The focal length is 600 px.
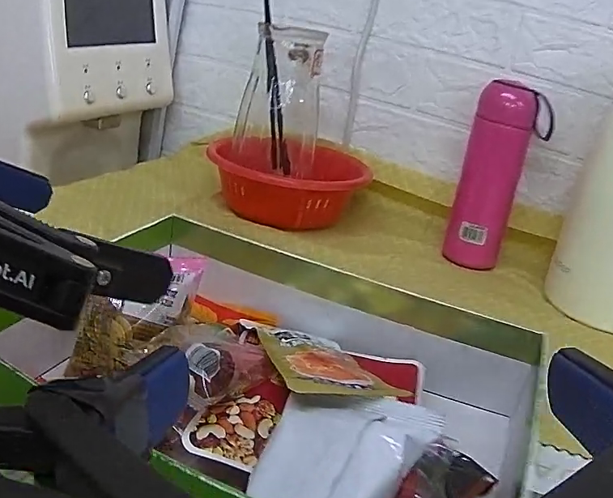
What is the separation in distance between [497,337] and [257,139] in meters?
0.397

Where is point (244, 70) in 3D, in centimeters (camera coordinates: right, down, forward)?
(-8.7, -24.3, 80.1)

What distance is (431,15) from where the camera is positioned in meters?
0.657

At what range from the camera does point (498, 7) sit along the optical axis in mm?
615

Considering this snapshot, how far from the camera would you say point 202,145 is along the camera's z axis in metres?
0.836

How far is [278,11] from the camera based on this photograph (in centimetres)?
75.1

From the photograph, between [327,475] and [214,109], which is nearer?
[327,475]

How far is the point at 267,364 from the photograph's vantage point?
32.7cm

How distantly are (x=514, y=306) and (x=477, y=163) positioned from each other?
0.504 ft

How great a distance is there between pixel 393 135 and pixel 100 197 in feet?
1.157

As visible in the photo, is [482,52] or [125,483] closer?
[125,483]

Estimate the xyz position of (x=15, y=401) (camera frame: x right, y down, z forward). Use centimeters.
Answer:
(-13.7, 7.2, 25.3)

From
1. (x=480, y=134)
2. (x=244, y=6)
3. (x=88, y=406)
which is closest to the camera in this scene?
(x=88, y=406)

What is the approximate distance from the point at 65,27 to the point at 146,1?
0.154 metres

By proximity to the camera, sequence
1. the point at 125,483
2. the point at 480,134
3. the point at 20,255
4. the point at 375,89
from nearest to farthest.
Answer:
the point at 125,483 < the point at 20,255 < the point at 480,134 < the point at 375,89

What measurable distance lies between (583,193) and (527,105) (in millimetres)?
107

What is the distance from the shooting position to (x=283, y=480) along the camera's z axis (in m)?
0.245

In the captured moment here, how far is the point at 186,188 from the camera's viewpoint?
0.708 metres

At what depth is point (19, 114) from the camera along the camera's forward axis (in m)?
0.704

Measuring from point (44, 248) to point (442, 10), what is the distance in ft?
1.999

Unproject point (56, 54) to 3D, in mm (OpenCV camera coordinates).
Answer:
(-306, -226, 656)

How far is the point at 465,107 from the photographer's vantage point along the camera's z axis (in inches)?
26.28
